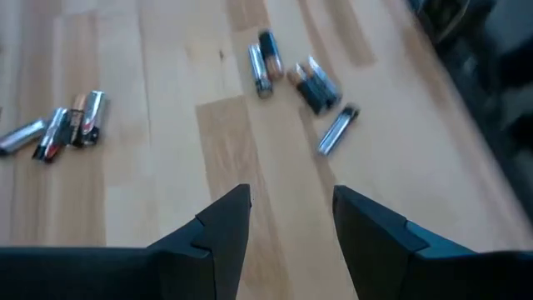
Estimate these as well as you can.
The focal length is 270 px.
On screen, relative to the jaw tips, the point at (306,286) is lower.
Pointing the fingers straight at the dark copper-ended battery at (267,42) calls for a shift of 1.2 centimeters left and 6.7 centimeters up.
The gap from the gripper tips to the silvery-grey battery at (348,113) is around 14.7 centimeters.
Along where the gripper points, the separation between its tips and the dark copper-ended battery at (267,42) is 17.7 centimeters.
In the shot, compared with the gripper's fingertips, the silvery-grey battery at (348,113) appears higher.
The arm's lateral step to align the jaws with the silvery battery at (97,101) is 16.4 centimeters left.
